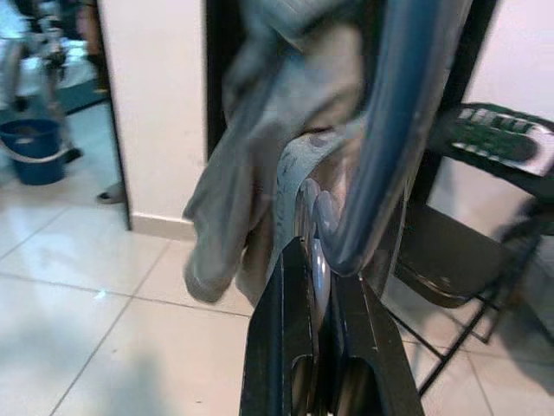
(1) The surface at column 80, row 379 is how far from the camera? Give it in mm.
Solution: 869 mm
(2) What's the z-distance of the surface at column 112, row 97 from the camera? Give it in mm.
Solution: 1077 mm
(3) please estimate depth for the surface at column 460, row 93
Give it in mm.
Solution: 985 mm
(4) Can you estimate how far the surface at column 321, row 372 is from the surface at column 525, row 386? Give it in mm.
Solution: 1112 mm
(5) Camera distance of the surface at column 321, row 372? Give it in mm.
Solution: 72 mm
